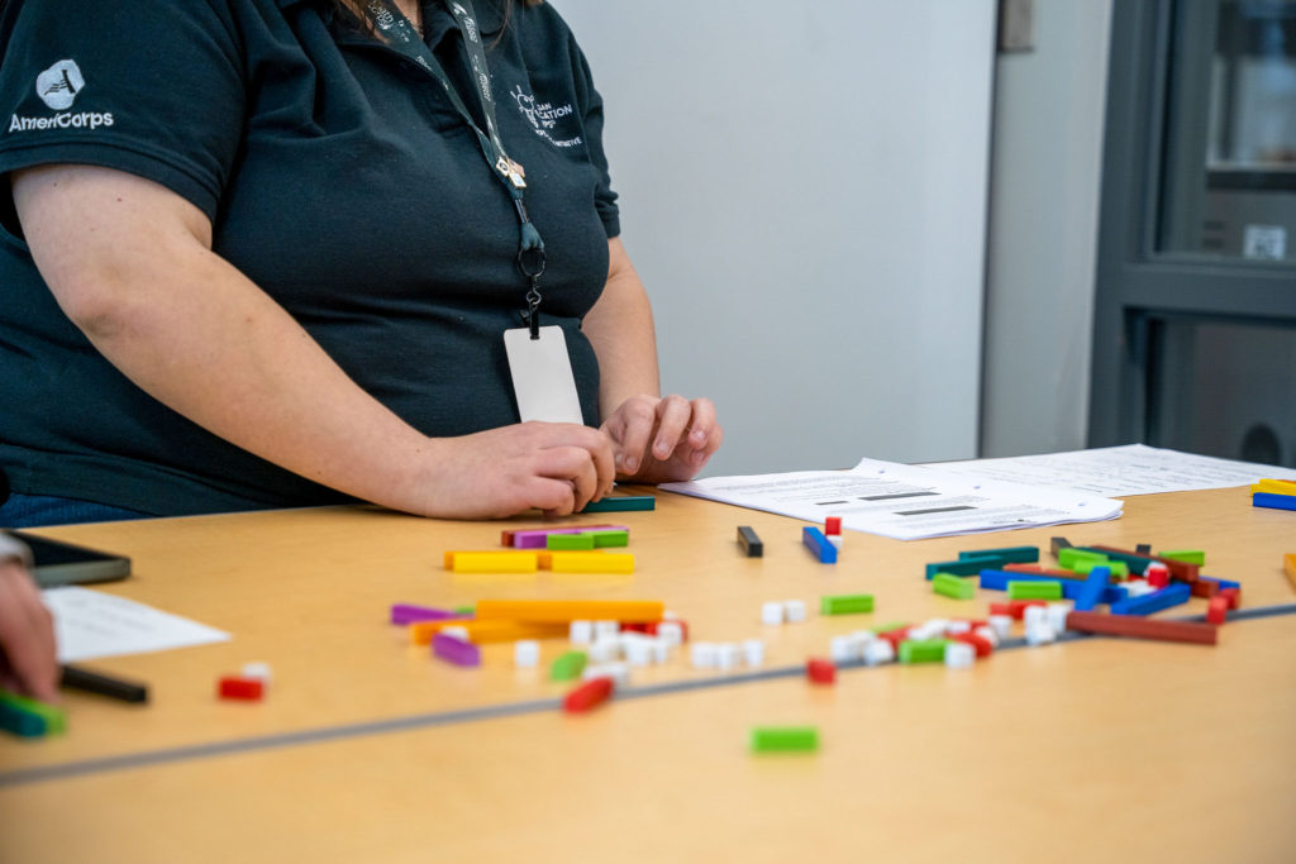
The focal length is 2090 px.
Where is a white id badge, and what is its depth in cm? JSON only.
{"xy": [542, 376], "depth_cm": 150.1}
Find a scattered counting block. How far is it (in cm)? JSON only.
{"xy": [571, 610], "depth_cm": 108.8}
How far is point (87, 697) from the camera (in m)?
0.979
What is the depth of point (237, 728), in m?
0.959
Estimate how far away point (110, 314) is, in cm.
129.7
